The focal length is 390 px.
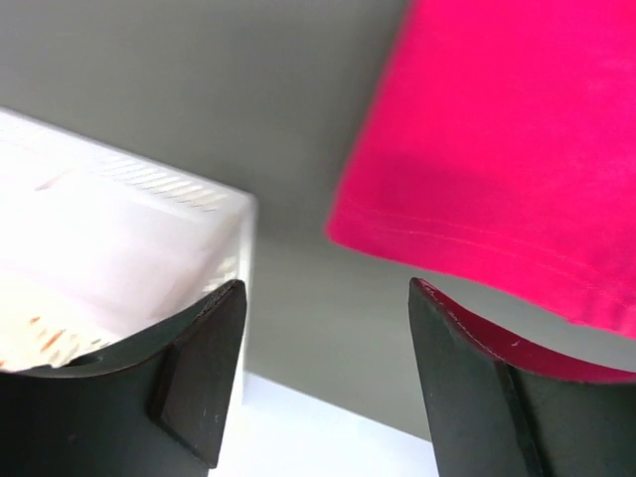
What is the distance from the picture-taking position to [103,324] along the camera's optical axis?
12.9 centimetres

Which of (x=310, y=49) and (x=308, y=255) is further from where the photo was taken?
(x=308, y=255)

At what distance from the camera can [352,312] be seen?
224mm

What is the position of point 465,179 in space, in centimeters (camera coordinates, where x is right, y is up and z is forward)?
(5.0, 2.1, 13.6)

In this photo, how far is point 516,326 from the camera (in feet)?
0.629

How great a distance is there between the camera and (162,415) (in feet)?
0.251

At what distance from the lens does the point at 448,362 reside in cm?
9.9

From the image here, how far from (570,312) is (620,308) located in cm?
1.7

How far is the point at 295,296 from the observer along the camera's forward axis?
9.06 inches

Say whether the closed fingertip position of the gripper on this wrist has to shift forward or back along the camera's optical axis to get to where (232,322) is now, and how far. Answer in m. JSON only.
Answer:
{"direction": "back", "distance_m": 0.020}

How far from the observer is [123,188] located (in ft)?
0.576

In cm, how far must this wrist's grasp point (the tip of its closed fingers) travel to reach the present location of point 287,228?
5.5

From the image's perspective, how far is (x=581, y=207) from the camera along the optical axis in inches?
5.21

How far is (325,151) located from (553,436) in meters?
0.125

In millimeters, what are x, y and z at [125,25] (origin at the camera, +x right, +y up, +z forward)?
(-77, 83, 149)

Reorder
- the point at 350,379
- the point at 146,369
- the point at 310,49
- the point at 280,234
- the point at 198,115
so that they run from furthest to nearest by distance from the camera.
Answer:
1. the point at 350,379
2. the point at 280,234
3. the point at 198,115
4. the point at 310,49
5. the point at 146,369

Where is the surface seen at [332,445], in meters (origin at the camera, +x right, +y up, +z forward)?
(0.009, -0.192, 0.359)

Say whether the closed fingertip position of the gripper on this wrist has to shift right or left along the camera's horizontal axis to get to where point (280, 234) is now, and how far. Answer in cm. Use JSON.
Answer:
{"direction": "left", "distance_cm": 2.3}

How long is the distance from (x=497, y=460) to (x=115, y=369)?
0.072 m

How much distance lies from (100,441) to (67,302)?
0.294 feet

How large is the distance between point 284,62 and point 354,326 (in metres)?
0.152

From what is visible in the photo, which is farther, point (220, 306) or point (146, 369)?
point (220, 306)

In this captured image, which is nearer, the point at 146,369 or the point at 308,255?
the point at 146,369

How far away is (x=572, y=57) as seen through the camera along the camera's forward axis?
0.107m

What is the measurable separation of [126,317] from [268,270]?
9.6 cm

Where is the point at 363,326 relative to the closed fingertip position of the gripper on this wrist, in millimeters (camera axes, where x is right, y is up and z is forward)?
(23, -32, 80)

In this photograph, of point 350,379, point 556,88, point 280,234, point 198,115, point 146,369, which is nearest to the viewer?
point 146,369
